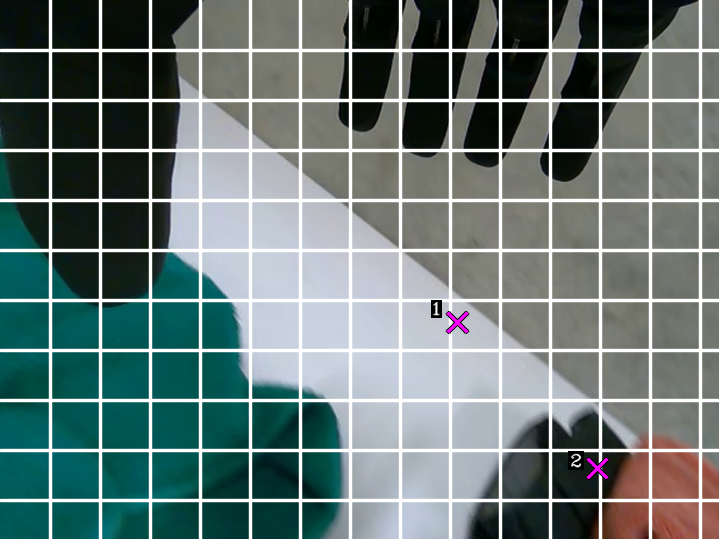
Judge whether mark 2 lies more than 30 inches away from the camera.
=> no
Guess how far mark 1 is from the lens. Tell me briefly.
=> That's 24.5 inches.
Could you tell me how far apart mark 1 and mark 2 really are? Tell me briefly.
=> About 10.3 inches, straight-line.
